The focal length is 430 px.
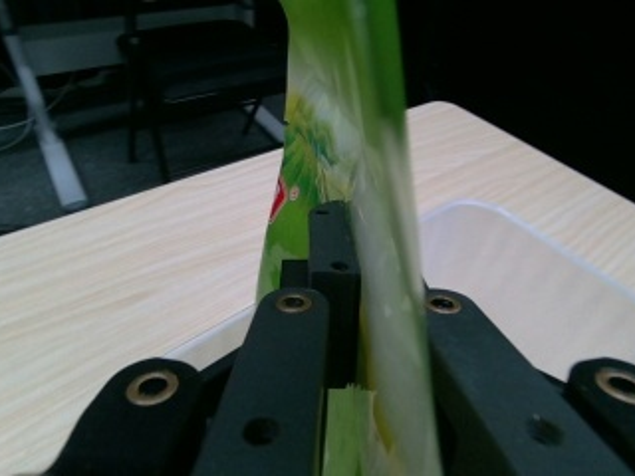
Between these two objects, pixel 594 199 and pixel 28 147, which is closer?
pixel 594 199

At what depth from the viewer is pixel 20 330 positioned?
0.913 ft

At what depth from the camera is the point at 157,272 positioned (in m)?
0.33

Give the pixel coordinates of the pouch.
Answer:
(346, 179)

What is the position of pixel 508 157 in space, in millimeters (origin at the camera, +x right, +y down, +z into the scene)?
(220, -92, 493)

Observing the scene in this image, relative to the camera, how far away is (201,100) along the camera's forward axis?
0.99 metres

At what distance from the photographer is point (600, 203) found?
44.4 cm

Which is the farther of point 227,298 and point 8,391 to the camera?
point 227,298

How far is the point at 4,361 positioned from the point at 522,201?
45.0 centimetres

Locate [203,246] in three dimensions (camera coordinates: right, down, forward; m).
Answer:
(-0.093, 0.007, 0.349)

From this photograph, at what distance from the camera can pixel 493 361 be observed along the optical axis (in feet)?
0.20

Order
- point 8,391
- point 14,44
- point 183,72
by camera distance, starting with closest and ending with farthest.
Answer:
point 8,391, point 183,72, point 14,44

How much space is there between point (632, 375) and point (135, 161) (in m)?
1.52

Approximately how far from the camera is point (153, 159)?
1423mm

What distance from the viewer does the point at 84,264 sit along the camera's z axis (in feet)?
1.06

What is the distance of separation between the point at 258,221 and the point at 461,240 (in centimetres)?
17.6

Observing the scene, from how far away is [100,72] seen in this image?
169.4 cm

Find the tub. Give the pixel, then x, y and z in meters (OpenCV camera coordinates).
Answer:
[530,288], at (0.131, 0.031, 0.263)

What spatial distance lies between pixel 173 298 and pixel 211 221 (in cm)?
8.7
